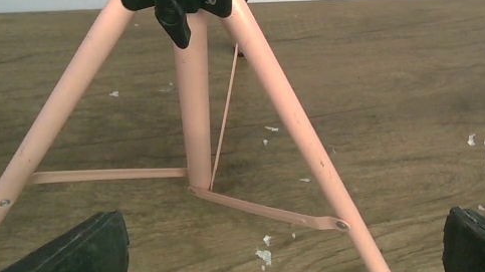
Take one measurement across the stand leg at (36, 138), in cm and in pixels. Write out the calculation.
Actual span ≈ 1.3 cm
Endpoints: (28, 133), (49, 146)
Apparent span = √((49 - 28)² + (146 - 133)²) = 25 px
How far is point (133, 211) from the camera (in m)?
0.359
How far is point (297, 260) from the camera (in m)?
0.346
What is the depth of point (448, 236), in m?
0.093
